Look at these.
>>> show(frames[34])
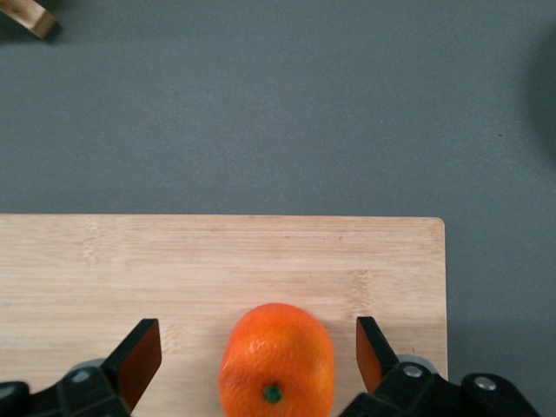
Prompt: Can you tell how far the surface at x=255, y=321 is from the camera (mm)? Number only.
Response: 184

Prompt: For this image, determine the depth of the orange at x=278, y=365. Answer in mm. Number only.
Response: 160

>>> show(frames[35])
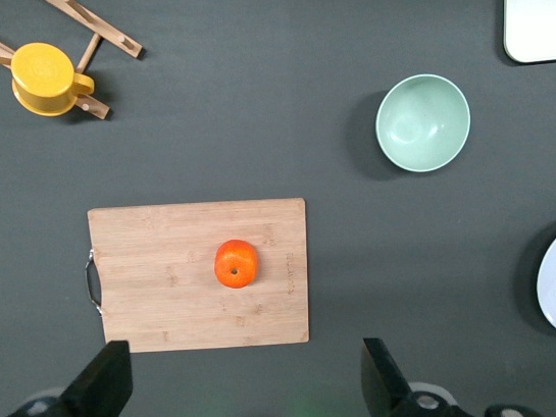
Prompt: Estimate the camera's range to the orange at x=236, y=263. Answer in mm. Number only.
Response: 555

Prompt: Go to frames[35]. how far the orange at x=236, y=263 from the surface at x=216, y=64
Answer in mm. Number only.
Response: 293

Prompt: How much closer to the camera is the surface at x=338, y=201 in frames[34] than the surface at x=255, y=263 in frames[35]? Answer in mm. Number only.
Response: 332

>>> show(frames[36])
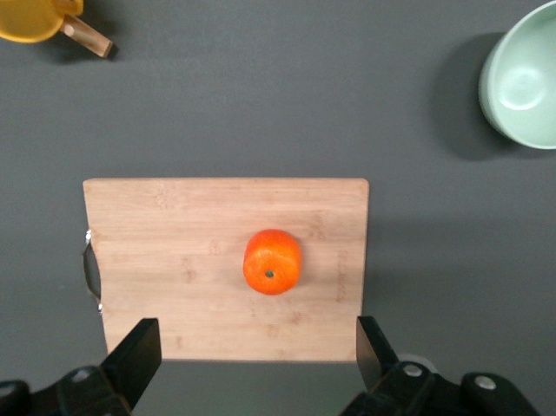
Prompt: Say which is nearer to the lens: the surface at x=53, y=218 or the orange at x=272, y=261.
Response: orange at x=272, y=261

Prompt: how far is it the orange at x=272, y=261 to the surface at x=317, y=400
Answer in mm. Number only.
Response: 251

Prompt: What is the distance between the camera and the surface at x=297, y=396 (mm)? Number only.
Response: 469

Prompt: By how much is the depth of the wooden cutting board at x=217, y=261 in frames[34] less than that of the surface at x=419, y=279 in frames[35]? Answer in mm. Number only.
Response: 431

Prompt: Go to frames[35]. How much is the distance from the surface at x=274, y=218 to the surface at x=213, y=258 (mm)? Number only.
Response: 114

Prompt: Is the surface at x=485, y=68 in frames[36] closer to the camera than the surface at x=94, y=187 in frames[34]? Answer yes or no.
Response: no

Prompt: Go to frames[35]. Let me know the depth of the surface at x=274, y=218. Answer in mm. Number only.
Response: 610

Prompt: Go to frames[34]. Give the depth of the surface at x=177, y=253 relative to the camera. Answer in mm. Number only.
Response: 227

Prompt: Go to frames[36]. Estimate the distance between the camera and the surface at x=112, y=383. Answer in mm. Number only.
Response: 110

